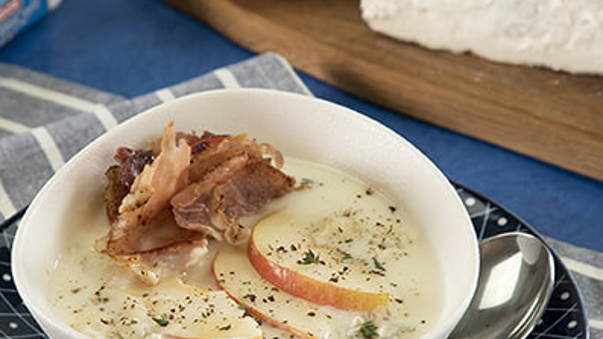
- lens-to-bowl of soup located at (249, 263) distance: 56 centimetres
